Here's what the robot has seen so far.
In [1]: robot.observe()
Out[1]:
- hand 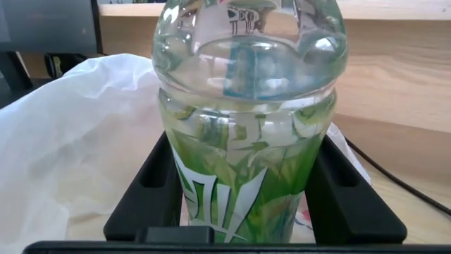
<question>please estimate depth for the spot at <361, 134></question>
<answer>333 mm</answer>
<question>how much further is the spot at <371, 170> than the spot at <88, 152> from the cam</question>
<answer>59 mm</answer>
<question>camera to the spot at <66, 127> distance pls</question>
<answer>195 mm</answer>
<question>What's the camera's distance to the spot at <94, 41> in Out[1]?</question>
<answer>390 mm</answer>
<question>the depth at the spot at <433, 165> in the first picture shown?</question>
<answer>274 mm</answer>
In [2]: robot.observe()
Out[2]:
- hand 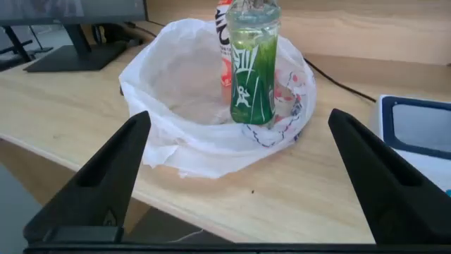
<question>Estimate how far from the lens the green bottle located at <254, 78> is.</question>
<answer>300 mm</answer>
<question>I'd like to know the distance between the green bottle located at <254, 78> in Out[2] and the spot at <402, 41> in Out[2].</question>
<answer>407 mm</answer>
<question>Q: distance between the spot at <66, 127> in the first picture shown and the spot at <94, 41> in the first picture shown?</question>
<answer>257 mm</answer>
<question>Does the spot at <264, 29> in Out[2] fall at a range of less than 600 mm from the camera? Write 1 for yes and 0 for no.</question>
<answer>1</answer>
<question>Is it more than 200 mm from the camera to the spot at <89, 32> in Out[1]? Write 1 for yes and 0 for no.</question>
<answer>1</answer>
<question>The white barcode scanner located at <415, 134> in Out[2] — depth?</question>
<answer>248 mm</answer>
